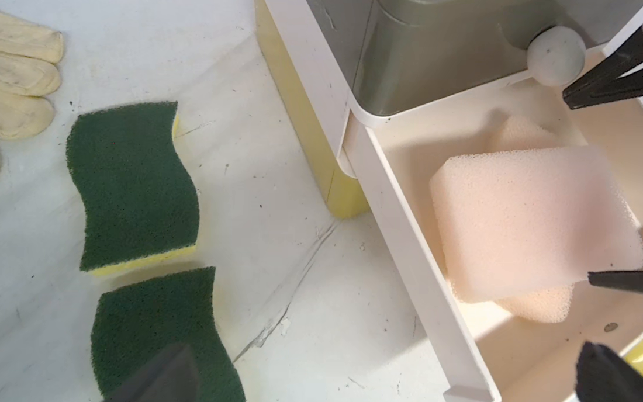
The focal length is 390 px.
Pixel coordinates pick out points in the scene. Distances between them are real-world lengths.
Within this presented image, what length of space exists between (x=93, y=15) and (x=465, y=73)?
352mm

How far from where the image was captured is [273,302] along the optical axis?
307 millimetres

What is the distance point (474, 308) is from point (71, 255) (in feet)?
0.892

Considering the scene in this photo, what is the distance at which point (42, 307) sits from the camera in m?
0.299

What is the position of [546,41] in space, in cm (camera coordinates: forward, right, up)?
(17.4, 11.3, 7.5)

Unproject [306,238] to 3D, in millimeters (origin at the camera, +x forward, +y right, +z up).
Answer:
(324, -9, -25)

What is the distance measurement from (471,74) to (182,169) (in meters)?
0.219

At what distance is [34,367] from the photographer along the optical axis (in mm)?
288

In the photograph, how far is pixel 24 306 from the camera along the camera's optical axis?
0.299 metres

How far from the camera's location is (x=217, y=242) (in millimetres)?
319

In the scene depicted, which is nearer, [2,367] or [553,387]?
[553,387]

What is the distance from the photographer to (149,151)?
315 millimetres

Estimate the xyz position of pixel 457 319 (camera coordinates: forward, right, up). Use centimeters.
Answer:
(18.2, 6.3, -5.1)

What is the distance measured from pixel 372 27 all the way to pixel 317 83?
0.097m

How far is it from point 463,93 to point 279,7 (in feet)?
0.486

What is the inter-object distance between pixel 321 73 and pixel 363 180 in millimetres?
66

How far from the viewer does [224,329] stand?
0.300 m

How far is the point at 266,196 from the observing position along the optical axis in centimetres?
33.3

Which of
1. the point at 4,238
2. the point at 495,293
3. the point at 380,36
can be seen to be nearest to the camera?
the point at 380,36

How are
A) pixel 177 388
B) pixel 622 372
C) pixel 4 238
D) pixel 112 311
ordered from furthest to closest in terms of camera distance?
pixel 4 238
pixel 112 311
pixel 177 388
pixel 622 372

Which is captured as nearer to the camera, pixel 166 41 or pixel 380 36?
pixel 380 36

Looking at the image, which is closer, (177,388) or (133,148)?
(177,388)

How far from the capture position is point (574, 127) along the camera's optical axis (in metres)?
0.286
